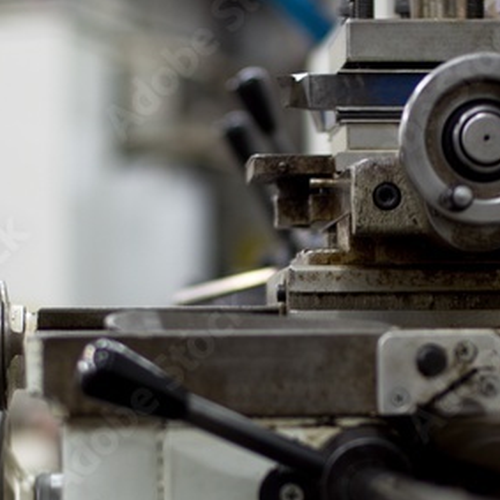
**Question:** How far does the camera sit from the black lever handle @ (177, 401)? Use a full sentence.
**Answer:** Relative to the camera, the black lever handle @ (177, 401) sits at a depth of 1.48 metres.

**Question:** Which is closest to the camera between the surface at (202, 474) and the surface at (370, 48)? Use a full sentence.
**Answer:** Of the surface at (202, 474) and the surface at (370, 48), the lower depth value goes to the surface at (202, 474).

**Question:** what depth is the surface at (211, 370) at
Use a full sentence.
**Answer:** In this image, the depth of the surface at (211, 370) is roughly 1.58 metres.

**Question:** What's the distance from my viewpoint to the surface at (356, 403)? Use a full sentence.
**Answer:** The surface at (356, 403) has a depth from the camera of 1.58 metres.

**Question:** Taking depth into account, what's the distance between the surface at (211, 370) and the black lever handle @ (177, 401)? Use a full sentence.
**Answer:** From the surface at (211, 370) to the black lever handle @ (177, 401) it is 0.11 metres.

